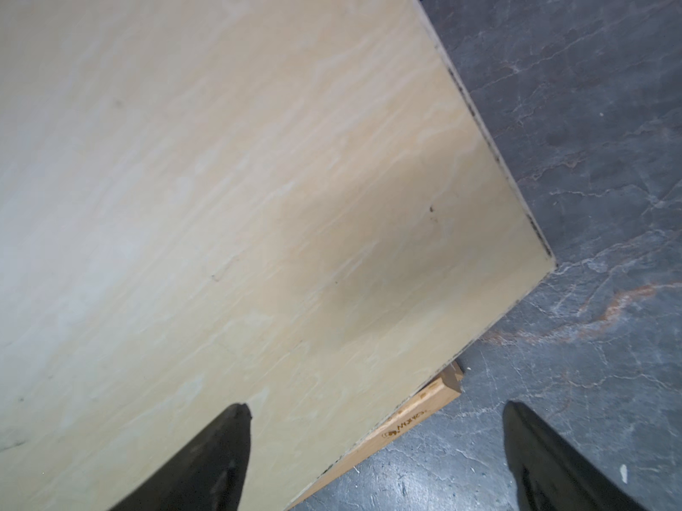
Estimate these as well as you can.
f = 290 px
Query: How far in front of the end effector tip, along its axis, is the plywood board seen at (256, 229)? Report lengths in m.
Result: 0.046 m.
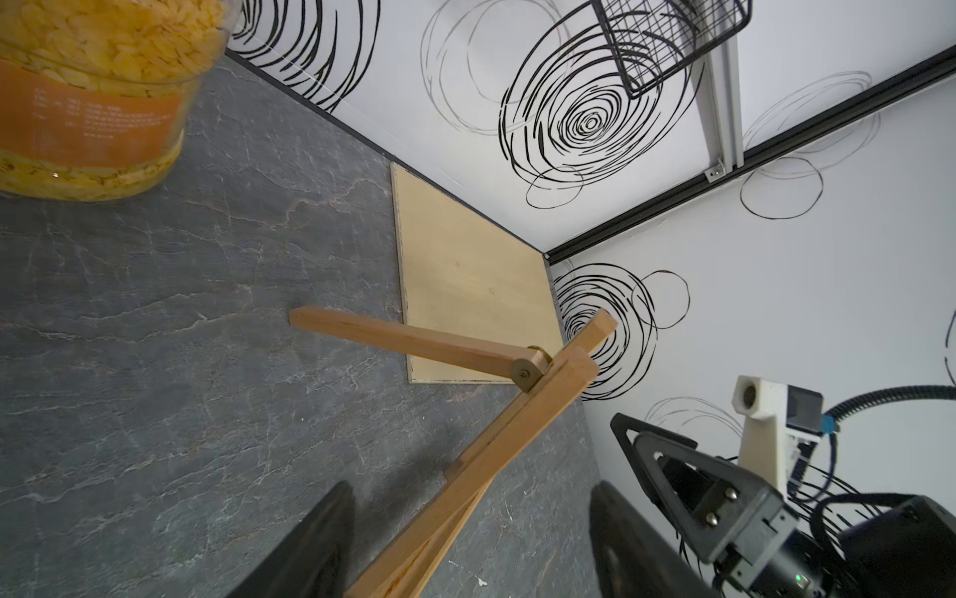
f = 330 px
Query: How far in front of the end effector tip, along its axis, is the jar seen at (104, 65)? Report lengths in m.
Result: 0.122 m.
